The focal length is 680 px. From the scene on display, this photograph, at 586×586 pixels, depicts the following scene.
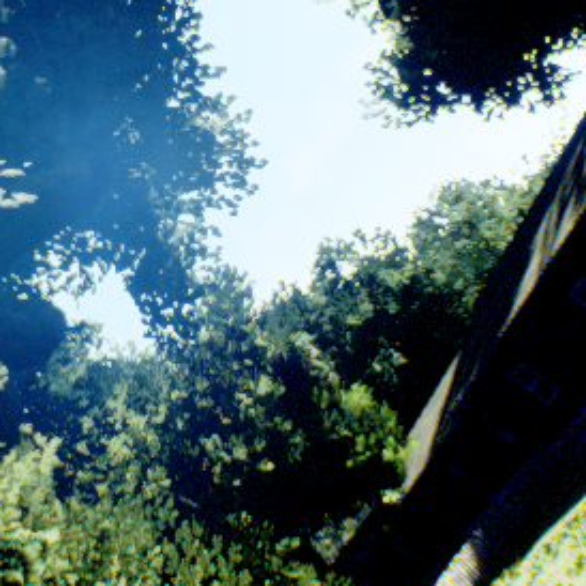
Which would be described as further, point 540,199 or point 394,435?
point 394,435

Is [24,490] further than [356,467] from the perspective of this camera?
No

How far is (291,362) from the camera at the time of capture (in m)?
46.9

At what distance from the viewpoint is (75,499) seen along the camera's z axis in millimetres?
8347

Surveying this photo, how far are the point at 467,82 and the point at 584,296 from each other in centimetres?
1349

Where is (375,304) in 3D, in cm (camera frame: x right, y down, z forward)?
(603, 47, 5720)

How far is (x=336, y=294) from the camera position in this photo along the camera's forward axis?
54.3m

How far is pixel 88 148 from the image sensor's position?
18841mm

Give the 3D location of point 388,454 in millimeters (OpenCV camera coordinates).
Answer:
(5289, 9354, 46157)

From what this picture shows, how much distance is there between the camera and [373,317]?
5772 cm

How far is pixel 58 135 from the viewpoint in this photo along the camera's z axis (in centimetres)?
2797

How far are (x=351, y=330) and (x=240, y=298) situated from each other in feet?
39.1

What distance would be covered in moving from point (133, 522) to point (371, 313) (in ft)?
152

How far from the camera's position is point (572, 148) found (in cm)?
2698

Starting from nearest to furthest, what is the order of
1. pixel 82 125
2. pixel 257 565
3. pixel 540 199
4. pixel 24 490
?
pixel 24 490
pixel 82 125
pixel 257 565
pixel 540 199

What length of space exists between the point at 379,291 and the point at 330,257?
511cm

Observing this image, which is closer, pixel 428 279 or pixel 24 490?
pixel 24 490

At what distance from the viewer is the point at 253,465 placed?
4277cm

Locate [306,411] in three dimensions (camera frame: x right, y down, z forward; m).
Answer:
(0.49, 7.30, 47.51)

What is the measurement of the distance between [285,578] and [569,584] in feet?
31.1

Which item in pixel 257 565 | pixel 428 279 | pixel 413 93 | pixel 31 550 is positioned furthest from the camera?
pixel 428 279

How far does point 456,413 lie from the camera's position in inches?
1477

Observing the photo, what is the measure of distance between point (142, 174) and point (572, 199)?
15573 mm
